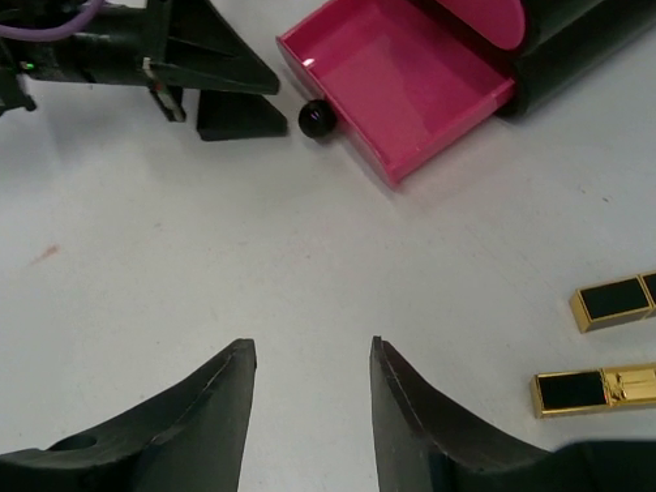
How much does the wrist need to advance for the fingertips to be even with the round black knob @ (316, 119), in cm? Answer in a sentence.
The forward distance from the fingertips along the approach axis to the round black knob @ (316, 119) is 27cm.
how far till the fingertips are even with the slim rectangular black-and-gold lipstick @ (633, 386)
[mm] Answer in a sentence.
The along-axis distance from the fingertips to the slim rectangular black-and-gold lipstick @ (633, 386) works out to 59mm.
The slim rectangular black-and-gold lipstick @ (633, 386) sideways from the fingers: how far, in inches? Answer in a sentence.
The left-right offset of the slim rectangular black-and-gold lipstick @ (633, 386) with respect to the end effector is 7in to the right.
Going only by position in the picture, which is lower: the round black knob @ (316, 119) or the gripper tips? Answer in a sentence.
The gripper tips are lower in the picture.
